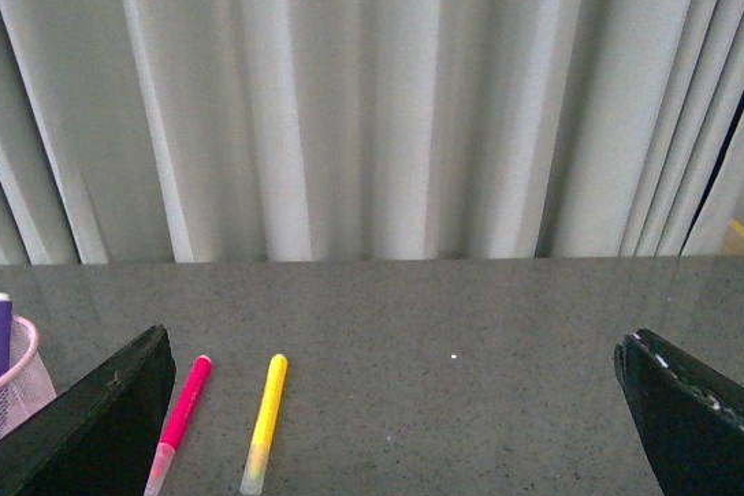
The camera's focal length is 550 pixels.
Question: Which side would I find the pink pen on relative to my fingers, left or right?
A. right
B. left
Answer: B.

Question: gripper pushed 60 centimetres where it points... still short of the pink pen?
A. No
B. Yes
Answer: A.

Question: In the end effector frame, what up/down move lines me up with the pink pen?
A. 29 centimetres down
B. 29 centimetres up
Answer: A.

